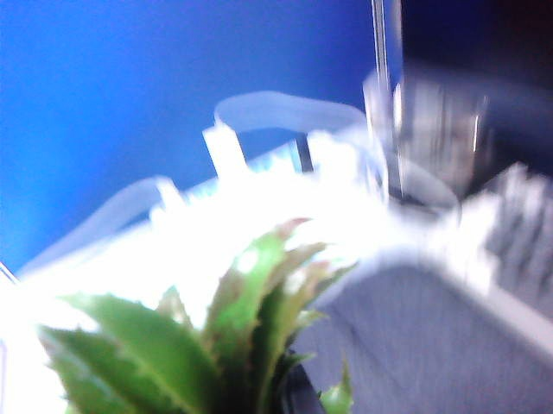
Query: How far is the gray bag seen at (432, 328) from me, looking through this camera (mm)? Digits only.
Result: 325
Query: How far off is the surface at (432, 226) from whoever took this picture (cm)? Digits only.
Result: 42.7
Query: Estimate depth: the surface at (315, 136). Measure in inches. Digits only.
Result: 24.4
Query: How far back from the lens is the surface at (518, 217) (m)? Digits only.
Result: 0.373
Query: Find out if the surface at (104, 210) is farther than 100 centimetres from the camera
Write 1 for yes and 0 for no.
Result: 0
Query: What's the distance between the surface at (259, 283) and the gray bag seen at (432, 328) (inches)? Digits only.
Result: 11.1
